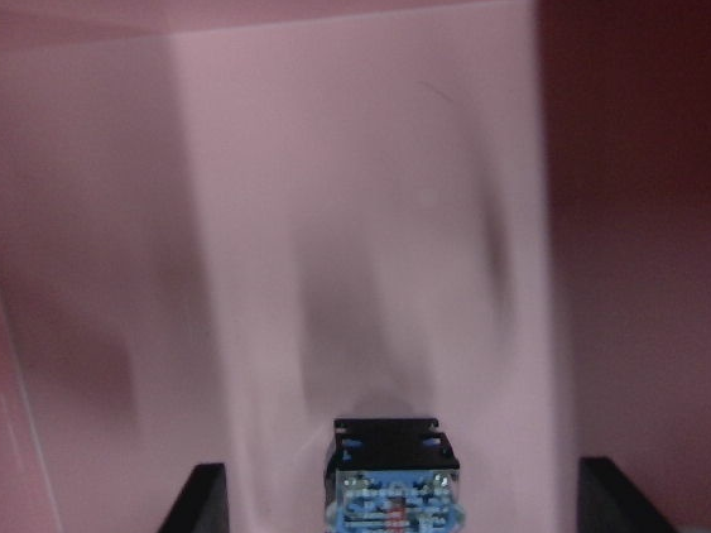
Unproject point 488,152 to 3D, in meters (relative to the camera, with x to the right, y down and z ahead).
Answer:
(0.037, -0.032, 0.162)

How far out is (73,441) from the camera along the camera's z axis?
0.572 feet

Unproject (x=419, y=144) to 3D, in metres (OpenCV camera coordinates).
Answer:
(0.018, -0.034, 0.160)

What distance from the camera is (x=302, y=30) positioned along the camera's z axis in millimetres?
152

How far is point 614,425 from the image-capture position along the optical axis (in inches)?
7.27

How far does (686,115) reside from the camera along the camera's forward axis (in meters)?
0.163

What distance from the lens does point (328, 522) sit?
0.513ft

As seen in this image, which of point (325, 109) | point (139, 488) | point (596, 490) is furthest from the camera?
point (139, 488)

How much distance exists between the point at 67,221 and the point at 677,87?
17.2 centimetres

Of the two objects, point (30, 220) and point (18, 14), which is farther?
point (30, 220)

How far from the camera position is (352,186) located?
6.38 inches

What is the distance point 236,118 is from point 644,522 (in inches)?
5.22

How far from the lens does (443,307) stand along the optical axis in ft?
0.564

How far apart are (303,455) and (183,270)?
6.7 centimetres

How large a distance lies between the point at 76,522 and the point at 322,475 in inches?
3.03

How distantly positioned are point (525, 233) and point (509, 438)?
0.066m

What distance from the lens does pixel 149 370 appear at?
0.561 feet

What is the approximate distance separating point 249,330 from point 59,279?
2.13 inches

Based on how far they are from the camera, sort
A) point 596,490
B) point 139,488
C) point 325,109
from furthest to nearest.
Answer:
point 139,488, point 325,109, point 596,490

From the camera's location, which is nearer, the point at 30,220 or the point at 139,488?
the point at 30,220

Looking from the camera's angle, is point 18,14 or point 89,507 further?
point 89,507

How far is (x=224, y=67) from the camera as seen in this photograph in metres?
0.153

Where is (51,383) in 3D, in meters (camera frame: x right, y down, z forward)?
(-0.088, 0.034, 0.170)
